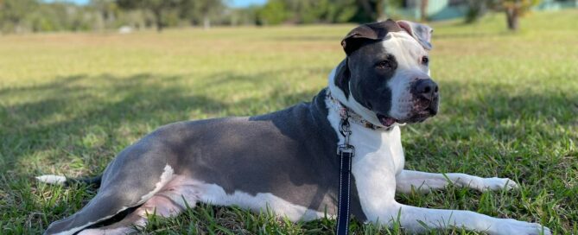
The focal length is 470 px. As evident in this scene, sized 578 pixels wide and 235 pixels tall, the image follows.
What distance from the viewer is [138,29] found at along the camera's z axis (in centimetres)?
7444

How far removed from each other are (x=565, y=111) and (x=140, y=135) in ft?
14.0

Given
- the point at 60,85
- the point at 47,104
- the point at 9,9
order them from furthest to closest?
the point at 9,9
the point at 60,85
the point at 47,104

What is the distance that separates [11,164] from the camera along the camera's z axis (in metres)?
3.99

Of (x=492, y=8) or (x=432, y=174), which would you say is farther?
(x=492, y=8)

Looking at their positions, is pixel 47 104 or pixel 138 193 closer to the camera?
pixel 138 193

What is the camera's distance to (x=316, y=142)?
2.78 metres

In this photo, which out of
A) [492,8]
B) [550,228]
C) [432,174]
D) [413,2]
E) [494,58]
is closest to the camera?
[550,228]

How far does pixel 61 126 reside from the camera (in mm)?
5469

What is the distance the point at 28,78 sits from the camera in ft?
36.4

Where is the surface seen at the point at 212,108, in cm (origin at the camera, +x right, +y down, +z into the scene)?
(-104, -12, 629)

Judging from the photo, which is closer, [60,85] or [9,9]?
[60,85]

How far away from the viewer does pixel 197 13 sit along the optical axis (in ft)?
178

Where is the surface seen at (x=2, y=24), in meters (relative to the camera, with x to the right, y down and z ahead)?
(-38.17, -12.36, 61.94)

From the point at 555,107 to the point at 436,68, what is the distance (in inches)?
200

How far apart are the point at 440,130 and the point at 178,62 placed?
11770 mm

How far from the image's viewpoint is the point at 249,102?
259 inches

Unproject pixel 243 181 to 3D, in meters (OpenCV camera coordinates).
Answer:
(-0.28, 0.38, 2.80)

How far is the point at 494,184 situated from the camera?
2.91m

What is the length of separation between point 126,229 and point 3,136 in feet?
10.7

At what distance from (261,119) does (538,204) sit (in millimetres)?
1714

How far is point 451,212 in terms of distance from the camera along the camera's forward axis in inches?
95.0

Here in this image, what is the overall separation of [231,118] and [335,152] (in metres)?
0.80
